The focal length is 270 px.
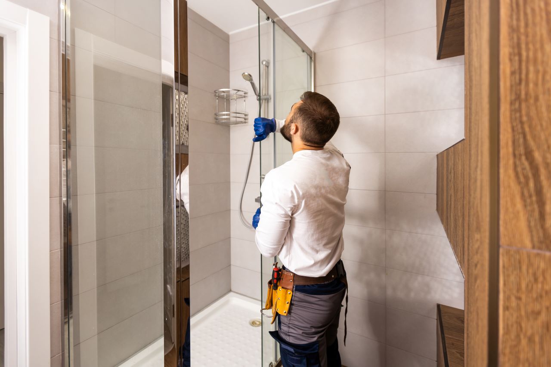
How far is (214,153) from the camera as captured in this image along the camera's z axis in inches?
88.0

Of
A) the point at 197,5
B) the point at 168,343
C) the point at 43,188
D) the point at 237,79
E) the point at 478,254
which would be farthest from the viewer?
the point at 237,79

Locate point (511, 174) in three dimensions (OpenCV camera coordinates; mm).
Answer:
(284, -11, 327)

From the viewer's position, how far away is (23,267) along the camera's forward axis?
98 centimetres

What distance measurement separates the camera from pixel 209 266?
2227mm

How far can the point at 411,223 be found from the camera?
1.57 metres

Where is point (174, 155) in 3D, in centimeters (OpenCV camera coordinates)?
(-27, -8, 72)

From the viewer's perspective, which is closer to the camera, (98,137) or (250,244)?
(98,137)

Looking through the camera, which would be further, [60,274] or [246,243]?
[246,243]

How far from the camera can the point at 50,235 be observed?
1032 mm

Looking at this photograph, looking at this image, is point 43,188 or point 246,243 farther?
point 246,243

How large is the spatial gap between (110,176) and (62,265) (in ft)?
1.75

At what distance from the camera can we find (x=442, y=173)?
1024 millimetres

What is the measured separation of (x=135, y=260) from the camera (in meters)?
0.79

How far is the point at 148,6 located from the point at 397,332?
1960 millimetres

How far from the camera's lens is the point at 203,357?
1.69m

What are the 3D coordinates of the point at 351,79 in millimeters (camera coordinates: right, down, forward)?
(474, -654, 1701)

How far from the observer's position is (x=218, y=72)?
2.25 metres

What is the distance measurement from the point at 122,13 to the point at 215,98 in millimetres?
1458

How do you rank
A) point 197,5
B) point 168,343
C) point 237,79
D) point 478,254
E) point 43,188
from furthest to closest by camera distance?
point 237,79 > point 197,5 > point 43,188 > point 168,343 > point 478,254

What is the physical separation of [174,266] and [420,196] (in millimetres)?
1374

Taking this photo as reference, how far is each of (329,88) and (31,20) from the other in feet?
4.80

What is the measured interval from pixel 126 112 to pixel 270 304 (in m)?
0.98
